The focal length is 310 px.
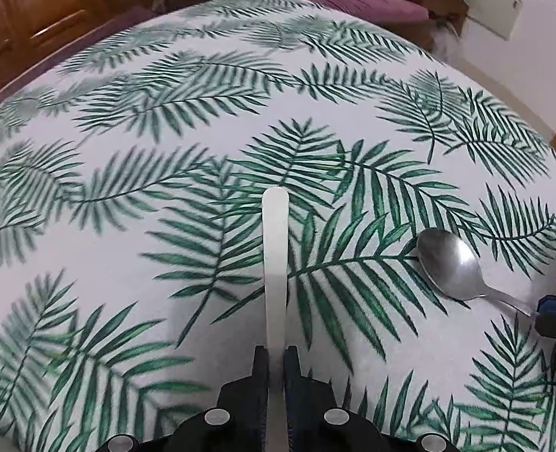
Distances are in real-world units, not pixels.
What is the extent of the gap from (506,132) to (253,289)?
1.011 feet

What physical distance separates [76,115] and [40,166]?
0.071 m

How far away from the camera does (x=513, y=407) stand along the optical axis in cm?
11.9

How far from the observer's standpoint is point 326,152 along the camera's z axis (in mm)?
219

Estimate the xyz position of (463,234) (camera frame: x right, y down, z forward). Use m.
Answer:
(0.124, 0.001, 0.183)

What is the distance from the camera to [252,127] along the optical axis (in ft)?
0.765

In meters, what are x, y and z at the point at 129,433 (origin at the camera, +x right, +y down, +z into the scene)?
(-0.075, 0.100, 0.117)

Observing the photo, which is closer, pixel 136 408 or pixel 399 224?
pixel 136 408

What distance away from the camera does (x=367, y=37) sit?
357mm

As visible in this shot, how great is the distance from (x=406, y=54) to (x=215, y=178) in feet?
1.007

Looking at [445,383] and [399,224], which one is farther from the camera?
[399,224]

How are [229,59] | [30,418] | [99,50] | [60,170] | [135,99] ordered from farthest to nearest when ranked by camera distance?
[99,50], [229,59], [135,99], [60,170], [30,418]

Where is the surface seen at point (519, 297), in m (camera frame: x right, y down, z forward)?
(0.160, 0.039, 0.157)

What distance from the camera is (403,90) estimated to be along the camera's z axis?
27.7cm

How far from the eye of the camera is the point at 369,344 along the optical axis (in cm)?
14.4

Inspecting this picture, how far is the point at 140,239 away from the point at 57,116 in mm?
230

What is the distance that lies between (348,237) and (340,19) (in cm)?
39.2

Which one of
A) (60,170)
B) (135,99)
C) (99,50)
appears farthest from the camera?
(99,50)

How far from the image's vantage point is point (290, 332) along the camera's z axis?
0.484ft

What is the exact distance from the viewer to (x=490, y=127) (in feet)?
0.847

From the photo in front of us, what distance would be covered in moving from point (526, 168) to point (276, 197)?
0.831ft

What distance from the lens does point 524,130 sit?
26.6cm
